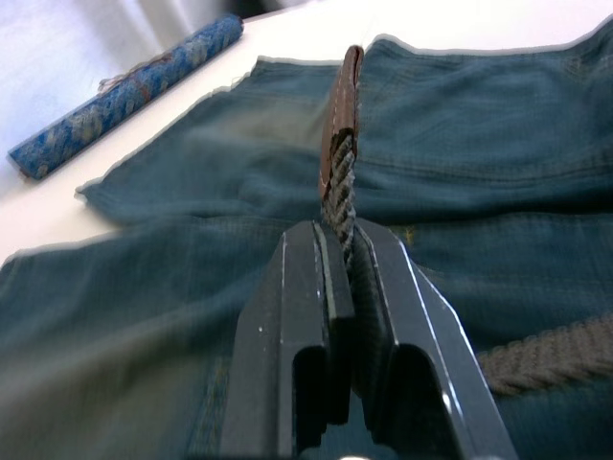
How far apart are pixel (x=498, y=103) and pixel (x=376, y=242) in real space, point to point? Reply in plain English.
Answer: I'd say 10.2in.
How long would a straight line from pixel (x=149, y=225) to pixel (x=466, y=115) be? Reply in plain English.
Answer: About 9.5in.
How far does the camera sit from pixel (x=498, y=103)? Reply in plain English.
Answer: 11.0in or so.
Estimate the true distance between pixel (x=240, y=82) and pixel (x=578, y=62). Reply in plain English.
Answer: 13.7in
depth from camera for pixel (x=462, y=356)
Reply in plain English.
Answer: 2.3in, roughly.
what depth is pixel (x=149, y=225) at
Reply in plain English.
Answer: It's about 10.2in away.
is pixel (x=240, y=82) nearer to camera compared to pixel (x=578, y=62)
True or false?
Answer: false
